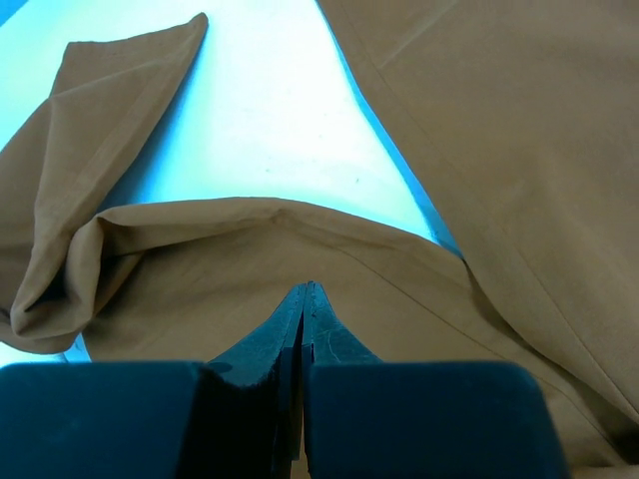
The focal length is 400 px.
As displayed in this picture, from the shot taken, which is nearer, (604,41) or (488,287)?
(488,287)

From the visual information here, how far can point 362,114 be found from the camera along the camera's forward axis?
290 millimetres

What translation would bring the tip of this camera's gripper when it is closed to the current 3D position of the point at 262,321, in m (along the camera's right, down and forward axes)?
(-0.034, 0.033, 0.109)

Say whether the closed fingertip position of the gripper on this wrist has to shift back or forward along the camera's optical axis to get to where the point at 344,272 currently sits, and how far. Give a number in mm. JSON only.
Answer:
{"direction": "forward", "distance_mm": 103}

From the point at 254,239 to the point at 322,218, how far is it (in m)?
0.062

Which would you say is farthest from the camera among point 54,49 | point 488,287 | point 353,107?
point 54,49

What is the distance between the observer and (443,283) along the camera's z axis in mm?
231

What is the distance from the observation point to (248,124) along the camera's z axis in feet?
1.050

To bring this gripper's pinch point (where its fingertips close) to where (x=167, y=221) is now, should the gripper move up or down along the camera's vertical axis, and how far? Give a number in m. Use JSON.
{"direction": "up", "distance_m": 0.032}

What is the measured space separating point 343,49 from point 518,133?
0.151 meters

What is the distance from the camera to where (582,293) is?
196 mm

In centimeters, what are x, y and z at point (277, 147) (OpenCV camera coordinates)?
(-3.4, -7.3, 30.4)

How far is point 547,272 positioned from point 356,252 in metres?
0.108

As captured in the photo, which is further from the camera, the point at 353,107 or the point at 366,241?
the point at 353,107

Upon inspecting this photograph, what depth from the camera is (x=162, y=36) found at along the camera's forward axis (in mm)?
389

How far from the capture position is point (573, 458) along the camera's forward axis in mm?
186

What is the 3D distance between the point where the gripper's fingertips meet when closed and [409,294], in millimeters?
105

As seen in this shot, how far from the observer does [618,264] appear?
205 mm

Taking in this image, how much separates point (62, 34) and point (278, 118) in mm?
329

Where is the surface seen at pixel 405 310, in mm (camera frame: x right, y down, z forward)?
(50, 41, 234)

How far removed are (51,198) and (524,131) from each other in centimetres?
30.9

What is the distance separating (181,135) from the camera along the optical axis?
0.339 metres

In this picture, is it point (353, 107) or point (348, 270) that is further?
point (353, 107)

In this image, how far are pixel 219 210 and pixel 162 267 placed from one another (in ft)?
0.290

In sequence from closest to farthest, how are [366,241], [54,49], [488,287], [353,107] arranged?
[488,287] < [366,241] < [353,107] < [54,49]

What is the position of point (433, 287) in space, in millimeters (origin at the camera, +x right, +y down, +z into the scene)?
(66, 27, 233)

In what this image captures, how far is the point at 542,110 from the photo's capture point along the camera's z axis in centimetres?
24.8
